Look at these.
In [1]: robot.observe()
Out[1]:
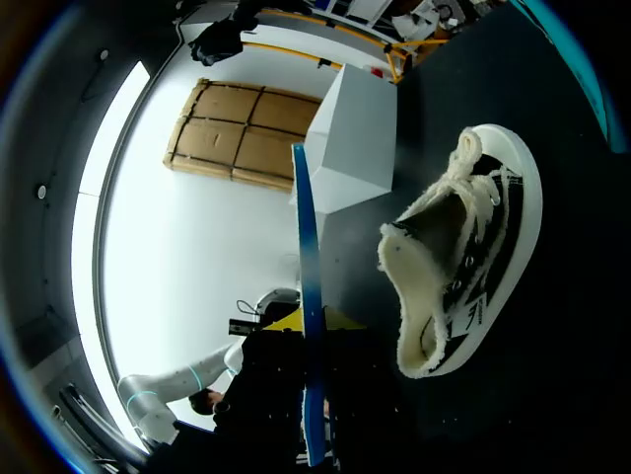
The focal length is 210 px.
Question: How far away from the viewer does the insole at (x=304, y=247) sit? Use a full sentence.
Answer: The insole at (x=304, y=247) appears at a camera distance of 0.09 m.

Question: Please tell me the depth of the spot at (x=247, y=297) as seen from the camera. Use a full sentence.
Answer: The photo places the spot at (x=247, y=297) at a depth of 1.45 m.

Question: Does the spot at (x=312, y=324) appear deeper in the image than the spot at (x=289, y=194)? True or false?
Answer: false

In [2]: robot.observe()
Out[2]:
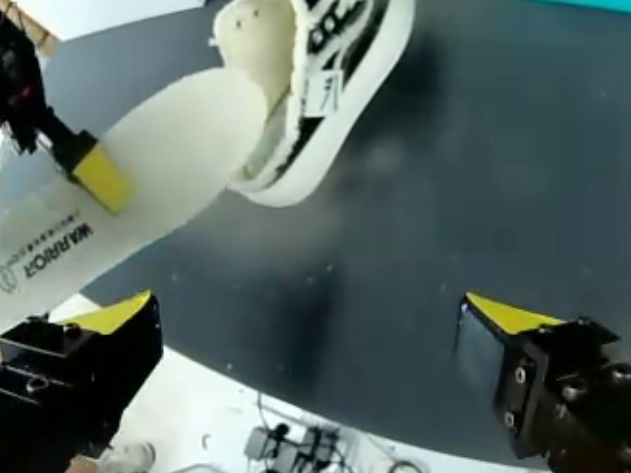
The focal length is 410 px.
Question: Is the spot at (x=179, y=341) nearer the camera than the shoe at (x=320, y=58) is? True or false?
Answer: false

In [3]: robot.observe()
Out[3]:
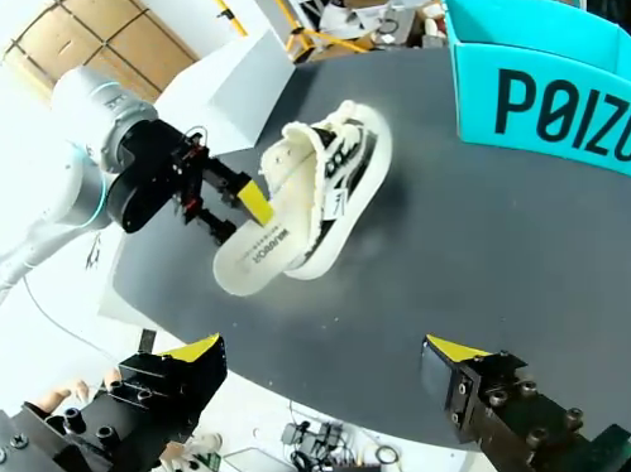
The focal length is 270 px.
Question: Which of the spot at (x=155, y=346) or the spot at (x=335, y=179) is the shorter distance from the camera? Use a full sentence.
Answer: In the depth comparison of the spot at (x=155, y=346) and the spot at (x=335, y=179), the closer one is the spot at (x=335, y=179).

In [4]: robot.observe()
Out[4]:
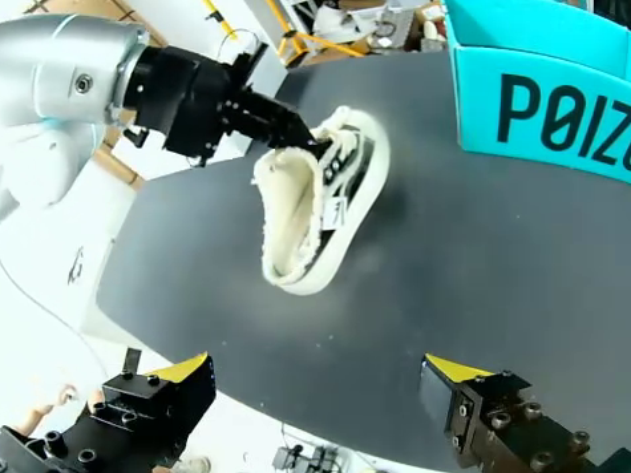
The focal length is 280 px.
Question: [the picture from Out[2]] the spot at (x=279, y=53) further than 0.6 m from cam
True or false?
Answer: false

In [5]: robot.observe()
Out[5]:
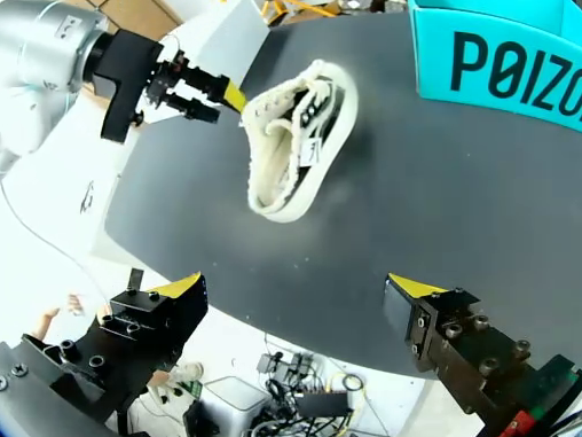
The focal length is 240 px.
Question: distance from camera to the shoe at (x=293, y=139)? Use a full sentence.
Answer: Looking through the camera, the shoe at (x=293, y=139) is about 0.27 m away.

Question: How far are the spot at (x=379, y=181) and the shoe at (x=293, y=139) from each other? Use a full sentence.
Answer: The vector from the spot at (x=379, y=181) to the shoe at (x=293, y=139) has a length of 0.12 m.

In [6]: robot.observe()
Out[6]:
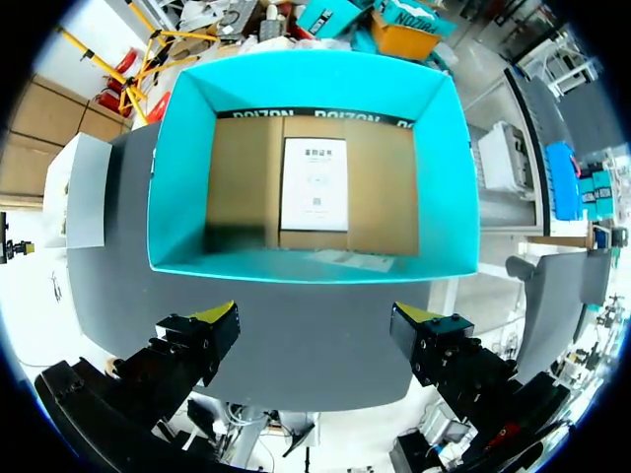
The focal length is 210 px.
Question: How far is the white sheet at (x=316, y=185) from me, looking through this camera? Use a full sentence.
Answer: The range from the camera to the white sheet at (x=316, y=185) is 0.35 m.

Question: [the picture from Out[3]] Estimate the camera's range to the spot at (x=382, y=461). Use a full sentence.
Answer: The photo places the spot at (x=382, y=461) at a depth of 0.65 m.

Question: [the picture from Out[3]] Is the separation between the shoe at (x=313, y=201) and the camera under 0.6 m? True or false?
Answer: true

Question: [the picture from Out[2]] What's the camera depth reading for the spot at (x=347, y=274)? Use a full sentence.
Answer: Looking through the camera, the spot at (x=347, y=274) is about 0.30 m away.

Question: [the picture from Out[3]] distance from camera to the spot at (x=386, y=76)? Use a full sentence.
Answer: From the lens, the spot at (x=386, y=76) is about 0.44 m away.

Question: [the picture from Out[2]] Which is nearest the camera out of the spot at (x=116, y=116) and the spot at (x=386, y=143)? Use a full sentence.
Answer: Of the spot at (x=116, y=116) and the spot at (x=386, y=143), nearest the camera position is the spot at (x=386, y=143).

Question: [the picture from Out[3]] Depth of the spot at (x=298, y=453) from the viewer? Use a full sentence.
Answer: From where the picture was taken, the spot at (x=298, y=453) is about 0.75 m away.

